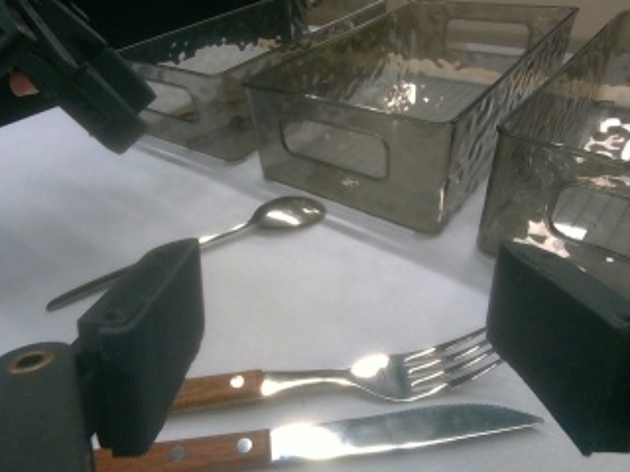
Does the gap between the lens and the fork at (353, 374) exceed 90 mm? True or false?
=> true
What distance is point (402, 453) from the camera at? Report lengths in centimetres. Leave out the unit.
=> 17.1
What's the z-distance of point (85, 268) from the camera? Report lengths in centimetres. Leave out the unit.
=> 27.6
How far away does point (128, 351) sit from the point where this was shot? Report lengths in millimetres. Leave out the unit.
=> 66
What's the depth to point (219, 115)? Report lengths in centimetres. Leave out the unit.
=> 33.8
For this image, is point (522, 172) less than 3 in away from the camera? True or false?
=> false
